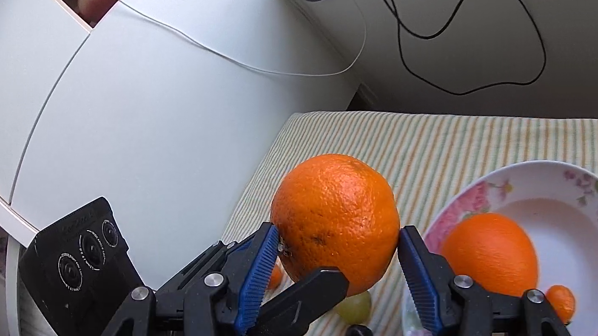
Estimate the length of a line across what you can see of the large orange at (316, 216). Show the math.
Physical span ≈ 5.9 cm
Opposite edges: (271, 204), (397, 239)
Span in pixels = √((397 - 271)² + (239 - 204)²) = 131 px
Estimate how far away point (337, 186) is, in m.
0.107
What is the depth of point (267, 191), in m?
0.394
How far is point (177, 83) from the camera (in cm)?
35.1
